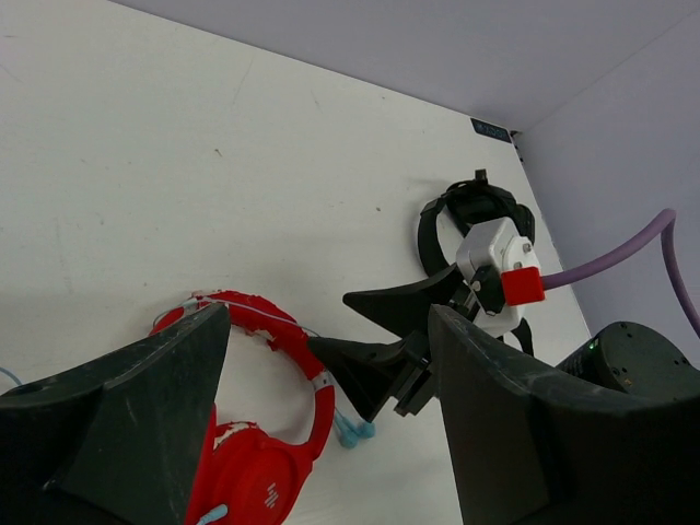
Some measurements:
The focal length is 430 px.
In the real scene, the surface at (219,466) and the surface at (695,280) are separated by 73 cm, point to point.
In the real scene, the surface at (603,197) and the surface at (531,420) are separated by 82 cm, point to point.
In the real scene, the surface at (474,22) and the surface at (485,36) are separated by 4 cm, point to point.
